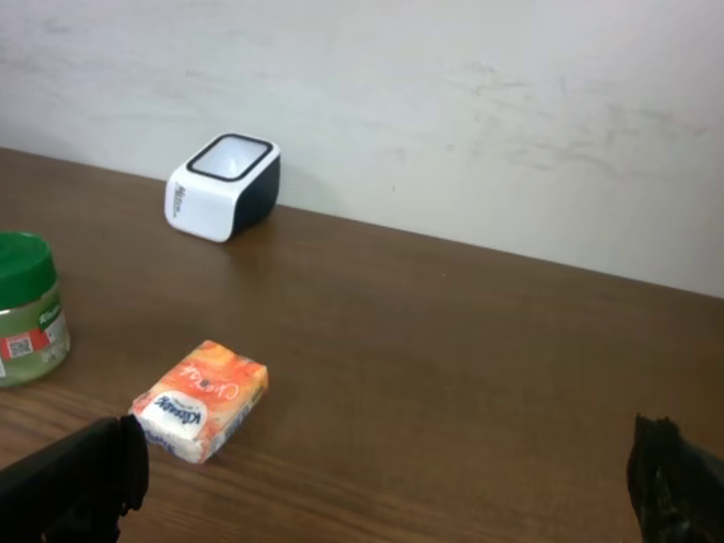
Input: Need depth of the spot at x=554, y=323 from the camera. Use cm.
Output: 48.6 cm
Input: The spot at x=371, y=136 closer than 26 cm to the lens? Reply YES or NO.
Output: NO
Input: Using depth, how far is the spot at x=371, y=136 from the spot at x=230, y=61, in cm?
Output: 19.4 cm
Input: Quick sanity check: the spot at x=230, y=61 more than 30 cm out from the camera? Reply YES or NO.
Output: YES
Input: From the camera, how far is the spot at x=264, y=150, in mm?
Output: 576 mm
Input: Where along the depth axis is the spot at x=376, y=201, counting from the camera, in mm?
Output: 633 mm
